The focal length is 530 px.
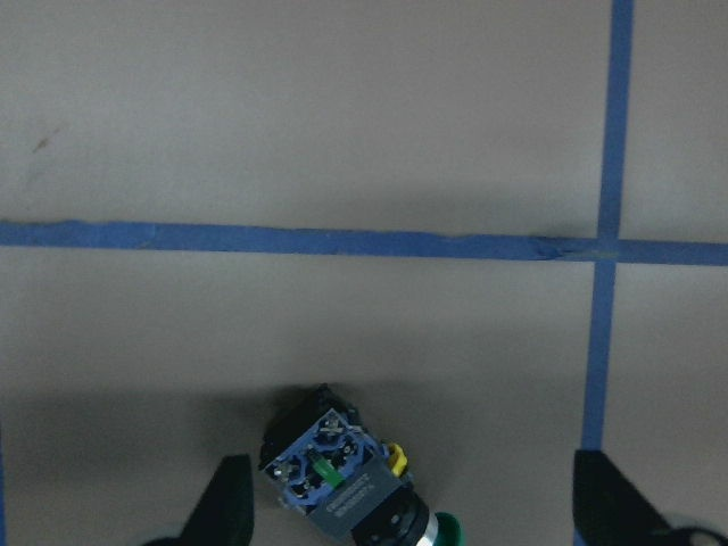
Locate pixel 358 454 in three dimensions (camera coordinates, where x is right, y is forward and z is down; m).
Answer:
(-0.003, 0.181, 0.062)

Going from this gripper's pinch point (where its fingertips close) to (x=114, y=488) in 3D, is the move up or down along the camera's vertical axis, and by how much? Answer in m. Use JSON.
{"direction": "down", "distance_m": 0.023}

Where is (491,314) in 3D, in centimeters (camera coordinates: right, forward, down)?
(5.1, 21.4, 1.6)

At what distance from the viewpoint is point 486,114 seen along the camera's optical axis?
0.20 metres

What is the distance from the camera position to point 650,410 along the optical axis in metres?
0.23

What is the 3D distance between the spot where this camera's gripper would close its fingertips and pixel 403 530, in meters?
0.04

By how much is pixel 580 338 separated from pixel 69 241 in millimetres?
201

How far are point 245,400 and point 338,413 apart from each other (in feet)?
0.14

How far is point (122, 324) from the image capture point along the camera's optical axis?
0.19 meters

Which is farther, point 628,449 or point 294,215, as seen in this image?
point 628,449

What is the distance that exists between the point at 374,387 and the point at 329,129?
10.1 cm

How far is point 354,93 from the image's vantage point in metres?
0.20

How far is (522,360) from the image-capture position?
219 mm

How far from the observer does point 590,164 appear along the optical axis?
214 millimetres

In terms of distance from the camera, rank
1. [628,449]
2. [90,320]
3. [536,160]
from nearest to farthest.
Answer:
[90,320]
[536,160]
[628,449]

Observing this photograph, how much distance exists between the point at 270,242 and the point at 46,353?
8.8cm

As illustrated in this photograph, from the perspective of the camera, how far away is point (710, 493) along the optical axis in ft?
0.79

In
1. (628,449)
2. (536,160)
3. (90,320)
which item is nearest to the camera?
(90,320)

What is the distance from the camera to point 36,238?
183 mm

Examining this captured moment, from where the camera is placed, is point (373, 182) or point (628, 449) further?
point (628, 449)

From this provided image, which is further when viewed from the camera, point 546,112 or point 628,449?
point 628,449

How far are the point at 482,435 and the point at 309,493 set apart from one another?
0.08 meters

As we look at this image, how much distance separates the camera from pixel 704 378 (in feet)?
0.77

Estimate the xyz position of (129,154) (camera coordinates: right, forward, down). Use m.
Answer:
(-0.083, 0.185, -0.042)

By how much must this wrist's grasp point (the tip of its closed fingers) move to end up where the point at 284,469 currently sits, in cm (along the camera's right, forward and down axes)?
(-4.0, 1.8, 0.8)

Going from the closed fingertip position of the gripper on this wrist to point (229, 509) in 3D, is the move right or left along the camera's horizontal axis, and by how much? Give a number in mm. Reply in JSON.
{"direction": "left", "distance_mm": 45}

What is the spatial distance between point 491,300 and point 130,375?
141 mm
